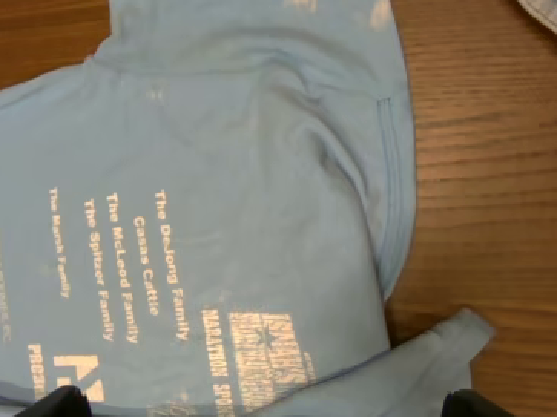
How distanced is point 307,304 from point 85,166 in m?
0.201

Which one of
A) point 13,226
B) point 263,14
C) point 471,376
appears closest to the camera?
point 471,376

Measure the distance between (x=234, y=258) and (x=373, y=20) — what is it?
187 millimetres

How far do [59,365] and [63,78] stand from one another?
227 millimetres

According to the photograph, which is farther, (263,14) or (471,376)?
(263,14)

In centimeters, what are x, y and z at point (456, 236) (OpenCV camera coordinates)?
(11.4, 1.8, 32.1)

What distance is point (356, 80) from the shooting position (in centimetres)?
33.9

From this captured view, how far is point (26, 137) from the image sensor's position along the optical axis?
1.302 ft

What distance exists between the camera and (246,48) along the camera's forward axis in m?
0.357

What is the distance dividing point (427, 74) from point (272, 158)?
11.5 cm

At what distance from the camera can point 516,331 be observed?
1.020 ft

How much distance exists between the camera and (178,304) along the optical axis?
36.3cm

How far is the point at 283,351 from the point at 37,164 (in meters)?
0.243

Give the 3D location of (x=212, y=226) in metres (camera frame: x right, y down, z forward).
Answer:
(-0.048, 0.013, 0.359)

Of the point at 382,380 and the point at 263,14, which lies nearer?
the point at 382,380

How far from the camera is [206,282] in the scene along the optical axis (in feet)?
1.177

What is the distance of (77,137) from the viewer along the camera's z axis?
38.6cm

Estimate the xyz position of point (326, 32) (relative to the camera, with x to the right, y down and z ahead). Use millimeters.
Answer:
(32, -119, 345)

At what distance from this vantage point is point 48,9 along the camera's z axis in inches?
15.59

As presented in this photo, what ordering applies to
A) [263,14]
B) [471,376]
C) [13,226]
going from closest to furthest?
1. [471,376]
2. [263,14]
3. [13,226]

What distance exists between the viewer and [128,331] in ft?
1.219

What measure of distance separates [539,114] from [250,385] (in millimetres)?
260

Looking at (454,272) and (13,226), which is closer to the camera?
(454,272)
